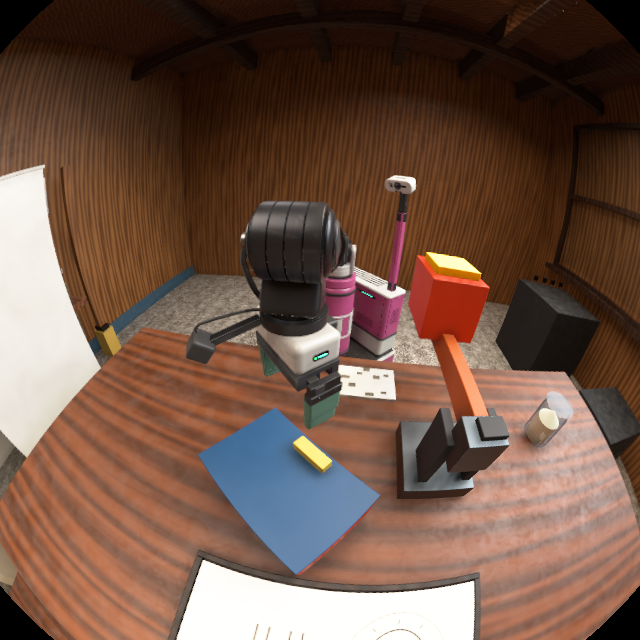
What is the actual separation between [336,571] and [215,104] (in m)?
3.92

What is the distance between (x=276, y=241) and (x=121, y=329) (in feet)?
9.56

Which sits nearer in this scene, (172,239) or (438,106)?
(438,106)

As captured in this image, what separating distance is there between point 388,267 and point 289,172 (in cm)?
167.8

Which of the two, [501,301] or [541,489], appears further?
[501,301]

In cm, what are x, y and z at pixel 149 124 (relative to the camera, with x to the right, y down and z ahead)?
(-197.9, -226.9, 178.9)

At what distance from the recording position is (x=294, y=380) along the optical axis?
0.23 meters

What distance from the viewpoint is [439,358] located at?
53.6 cm

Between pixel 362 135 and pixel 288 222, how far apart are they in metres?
2.89

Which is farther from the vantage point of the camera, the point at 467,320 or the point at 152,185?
the point at 152,185

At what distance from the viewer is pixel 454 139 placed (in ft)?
6.68

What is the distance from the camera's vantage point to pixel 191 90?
2.02 metres

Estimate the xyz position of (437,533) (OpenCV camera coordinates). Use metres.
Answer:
(0.233, 0.423, 0.329)

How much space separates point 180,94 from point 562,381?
454.9 cm

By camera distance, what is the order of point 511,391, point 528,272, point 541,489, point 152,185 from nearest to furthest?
point 541,489
point 511,391
point 152,185
point 528,272

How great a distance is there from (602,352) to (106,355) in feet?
15.62

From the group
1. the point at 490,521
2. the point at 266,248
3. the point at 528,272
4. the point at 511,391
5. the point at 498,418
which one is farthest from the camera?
the point at 528,272

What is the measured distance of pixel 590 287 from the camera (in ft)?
4.68

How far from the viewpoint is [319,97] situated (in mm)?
2039

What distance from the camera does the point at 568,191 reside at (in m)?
1.60

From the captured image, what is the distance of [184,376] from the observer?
2.275 feet

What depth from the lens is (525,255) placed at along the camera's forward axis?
8.267ft

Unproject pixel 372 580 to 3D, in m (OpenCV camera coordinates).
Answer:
(0.093, 0.459, 0.263)
